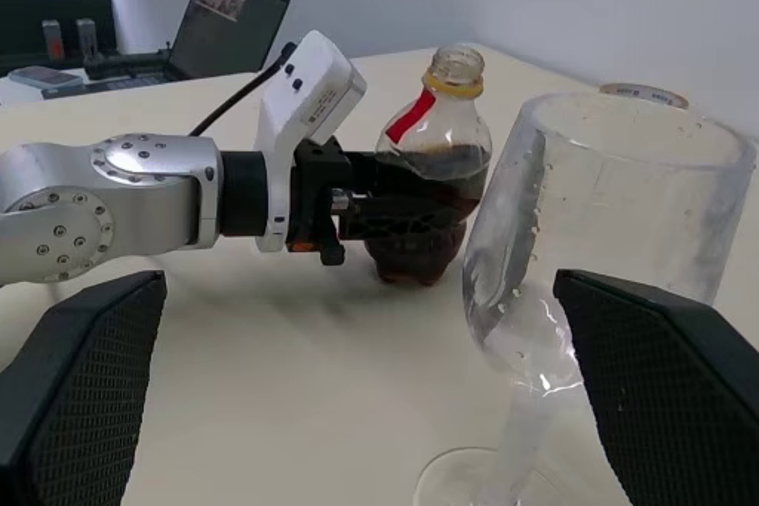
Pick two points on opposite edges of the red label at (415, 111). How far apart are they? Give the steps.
Actual size ≈ 3.3 cm
Endpoints: (391, 139), (432, 94)
Apparent size = √((432 - 391)² + (139 - 94)²) = 61 px
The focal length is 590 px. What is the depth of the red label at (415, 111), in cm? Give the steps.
Distance = focal length · actual size / apparent size = 590 · 3.3 / 61 = 31.9 cm
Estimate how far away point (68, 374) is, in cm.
6.5
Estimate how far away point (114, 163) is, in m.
0.291
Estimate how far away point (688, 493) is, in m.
0.069
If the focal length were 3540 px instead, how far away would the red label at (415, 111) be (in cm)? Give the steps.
Distance = focal length · actual size / apparent size = 3540 · 3.3 / 61 = 191.5 cm
